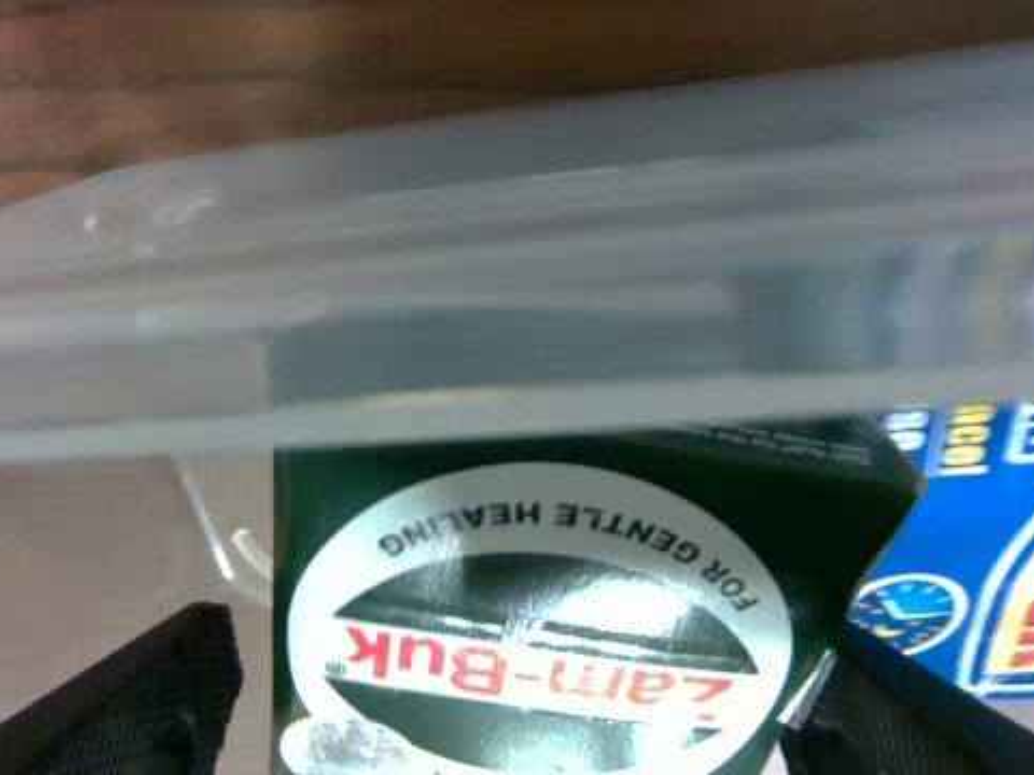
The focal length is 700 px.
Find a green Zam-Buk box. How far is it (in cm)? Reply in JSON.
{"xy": [563, 599], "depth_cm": 7.3}
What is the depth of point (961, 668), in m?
0.123
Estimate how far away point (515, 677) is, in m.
0.078
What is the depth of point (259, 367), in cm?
14.2
